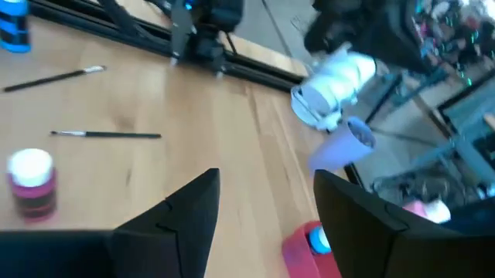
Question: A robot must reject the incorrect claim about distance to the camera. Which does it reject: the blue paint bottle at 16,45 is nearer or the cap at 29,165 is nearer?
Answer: the blue paint bottle is nearer

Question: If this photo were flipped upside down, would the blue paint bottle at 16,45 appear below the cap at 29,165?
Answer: yes

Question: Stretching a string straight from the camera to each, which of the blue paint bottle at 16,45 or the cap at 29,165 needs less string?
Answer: the cap

